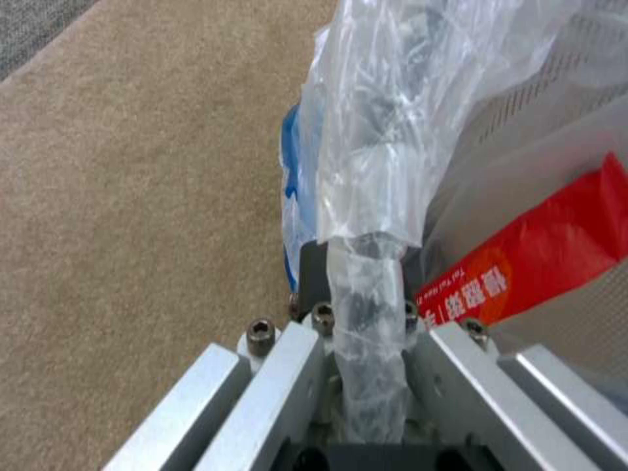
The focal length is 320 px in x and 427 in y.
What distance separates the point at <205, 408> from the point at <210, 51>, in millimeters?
414

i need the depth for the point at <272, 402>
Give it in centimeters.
7.1

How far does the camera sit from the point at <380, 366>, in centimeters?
9.3

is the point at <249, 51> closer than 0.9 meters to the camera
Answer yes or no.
Yes.

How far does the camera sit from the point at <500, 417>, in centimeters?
6.6

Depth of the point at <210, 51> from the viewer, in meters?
0.409

